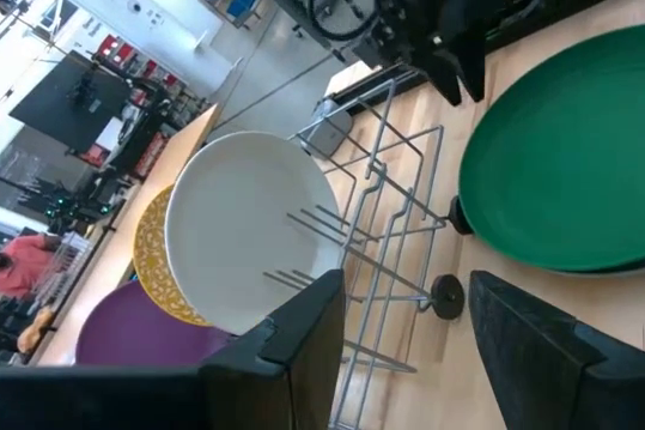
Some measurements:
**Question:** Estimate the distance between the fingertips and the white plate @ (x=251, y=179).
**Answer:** Approximately 37.4 cm.

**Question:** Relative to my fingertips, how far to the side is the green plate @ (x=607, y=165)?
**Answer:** 20.1 cm right.

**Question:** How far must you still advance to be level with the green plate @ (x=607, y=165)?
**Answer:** Approximately 24.9 cm.

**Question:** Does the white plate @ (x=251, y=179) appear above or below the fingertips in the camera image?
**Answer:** Above.

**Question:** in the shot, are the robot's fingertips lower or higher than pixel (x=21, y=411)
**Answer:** Higher.

